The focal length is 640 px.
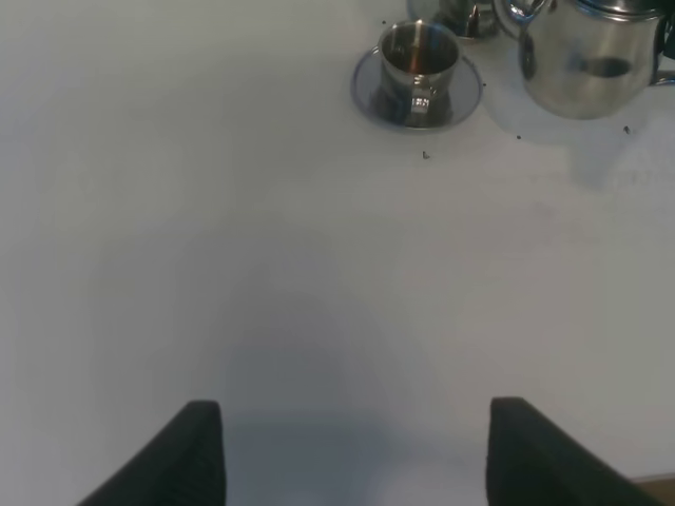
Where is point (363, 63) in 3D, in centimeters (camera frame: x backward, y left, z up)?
(-48.0, -2.0, 13.9)

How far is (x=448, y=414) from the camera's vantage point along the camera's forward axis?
1.129 feet

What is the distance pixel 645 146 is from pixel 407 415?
25.5 centimetres

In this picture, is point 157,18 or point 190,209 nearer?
point 190,209

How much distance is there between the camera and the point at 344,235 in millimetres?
405

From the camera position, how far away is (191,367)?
0.36 m

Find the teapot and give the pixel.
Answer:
(585, 58)

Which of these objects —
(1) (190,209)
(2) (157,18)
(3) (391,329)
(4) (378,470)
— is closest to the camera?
(4) (378,470)

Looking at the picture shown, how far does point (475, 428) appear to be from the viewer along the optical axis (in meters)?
0.34

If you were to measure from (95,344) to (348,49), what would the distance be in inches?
11.24

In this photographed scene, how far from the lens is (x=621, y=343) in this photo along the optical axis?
0.37 m

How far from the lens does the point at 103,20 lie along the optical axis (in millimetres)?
515

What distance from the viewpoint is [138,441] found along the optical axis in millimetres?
339

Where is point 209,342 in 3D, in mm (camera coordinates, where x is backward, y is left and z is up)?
(-368, 73, -53)

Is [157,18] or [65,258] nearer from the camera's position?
[65,258]

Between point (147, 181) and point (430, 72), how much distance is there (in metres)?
0.21

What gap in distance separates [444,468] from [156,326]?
0.585ft

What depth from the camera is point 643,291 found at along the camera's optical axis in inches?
15.08
